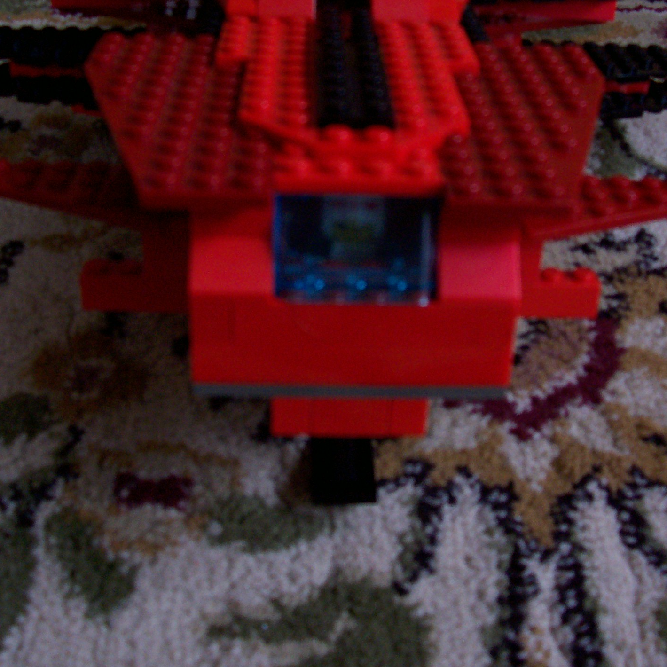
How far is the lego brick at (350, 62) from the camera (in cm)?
26.3
